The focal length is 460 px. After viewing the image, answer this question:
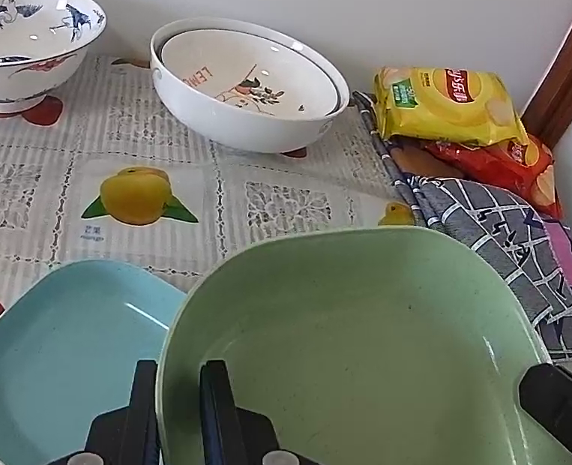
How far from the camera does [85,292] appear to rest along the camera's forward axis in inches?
10.21

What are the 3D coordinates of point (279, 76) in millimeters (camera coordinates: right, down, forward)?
(-2, -173, 496)

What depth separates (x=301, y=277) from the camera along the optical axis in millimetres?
149

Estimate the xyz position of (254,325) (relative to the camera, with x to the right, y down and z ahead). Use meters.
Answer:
(-0.009, 0.029, 0.143)

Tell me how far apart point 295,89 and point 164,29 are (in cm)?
15.3

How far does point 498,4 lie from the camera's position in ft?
1.813

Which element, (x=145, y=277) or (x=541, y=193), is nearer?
(x=145, y=277)

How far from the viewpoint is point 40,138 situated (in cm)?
35.4

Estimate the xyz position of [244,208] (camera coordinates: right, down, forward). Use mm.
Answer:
(-34, -19, 379)

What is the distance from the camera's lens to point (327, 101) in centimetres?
45.6

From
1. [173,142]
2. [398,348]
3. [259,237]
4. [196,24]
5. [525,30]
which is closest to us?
[398,348]

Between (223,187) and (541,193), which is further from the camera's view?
(541,193)

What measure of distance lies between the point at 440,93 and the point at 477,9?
0.182m

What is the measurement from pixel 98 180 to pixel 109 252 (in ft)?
0.212

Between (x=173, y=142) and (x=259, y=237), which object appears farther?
(x=173, y=142)

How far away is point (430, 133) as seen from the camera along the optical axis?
0.504 m

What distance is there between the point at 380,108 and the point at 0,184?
0.406 metres

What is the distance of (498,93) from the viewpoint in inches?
19.47

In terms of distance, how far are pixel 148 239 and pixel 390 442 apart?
9.35 inches

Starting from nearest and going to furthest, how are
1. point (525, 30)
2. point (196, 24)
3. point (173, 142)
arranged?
point (173, 142), point (196, 24), point (525, 30)

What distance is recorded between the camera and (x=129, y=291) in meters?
0.270

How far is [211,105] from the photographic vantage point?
0.356 metres
